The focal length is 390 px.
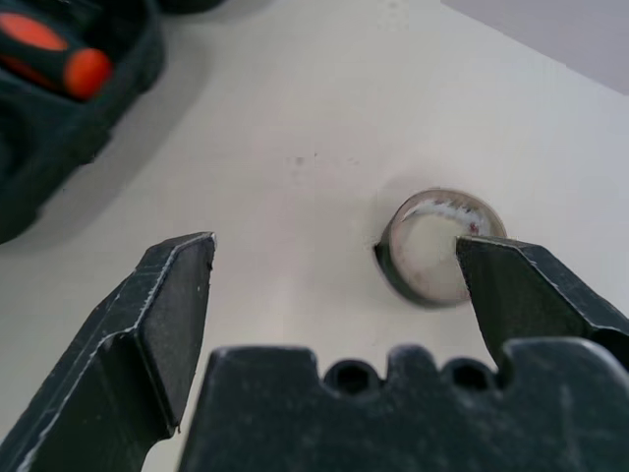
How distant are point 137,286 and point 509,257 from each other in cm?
7.1

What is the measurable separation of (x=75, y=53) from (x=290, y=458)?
7.67 inches

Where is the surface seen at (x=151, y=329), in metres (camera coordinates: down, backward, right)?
(0.015, -0.061, -0.025)

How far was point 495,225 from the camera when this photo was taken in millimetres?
180

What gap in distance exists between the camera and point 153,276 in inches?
2.66

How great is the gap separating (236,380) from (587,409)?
4.1 centimetres

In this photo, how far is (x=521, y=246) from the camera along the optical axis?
7.8 centimetres

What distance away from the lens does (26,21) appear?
170mm

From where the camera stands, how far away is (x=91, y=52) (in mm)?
172

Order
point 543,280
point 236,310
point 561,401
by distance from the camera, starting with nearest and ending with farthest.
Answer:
point 561,401 < point 543,280 < point 236,310

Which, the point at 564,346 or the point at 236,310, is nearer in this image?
the point at 564,346

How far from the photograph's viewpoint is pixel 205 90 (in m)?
0.196

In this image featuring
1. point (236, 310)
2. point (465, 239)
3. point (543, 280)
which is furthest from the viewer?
point (236, 310)

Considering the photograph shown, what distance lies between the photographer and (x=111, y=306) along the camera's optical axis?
0.062m

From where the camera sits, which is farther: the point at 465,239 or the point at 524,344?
the point at 465,239

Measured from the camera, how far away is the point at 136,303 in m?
0.062

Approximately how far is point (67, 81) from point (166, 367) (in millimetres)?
161

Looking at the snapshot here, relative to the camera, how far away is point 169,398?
2.57 inches

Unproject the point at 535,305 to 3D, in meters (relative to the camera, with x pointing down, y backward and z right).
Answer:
(0.012, -0.071, 0.041)

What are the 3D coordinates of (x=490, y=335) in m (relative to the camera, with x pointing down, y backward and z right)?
(0.022, -0.087, 0.040)

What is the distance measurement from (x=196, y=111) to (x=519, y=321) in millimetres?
171

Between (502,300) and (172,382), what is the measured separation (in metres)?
0.067

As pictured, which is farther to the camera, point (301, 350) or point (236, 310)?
point (236, 310)
